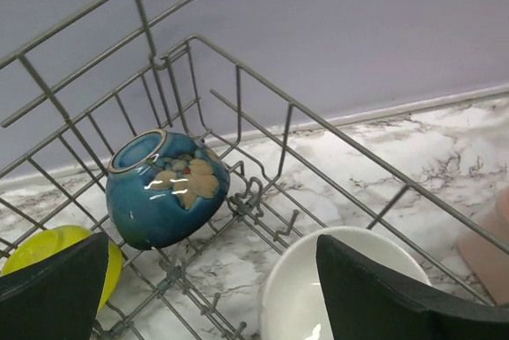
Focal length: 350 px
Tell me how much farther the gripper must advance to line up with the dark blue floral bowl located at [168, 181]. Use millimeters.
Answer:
114 millimetres.
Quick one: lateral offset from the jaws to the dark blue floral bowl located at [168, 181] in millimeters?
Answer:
42 millimetres left.
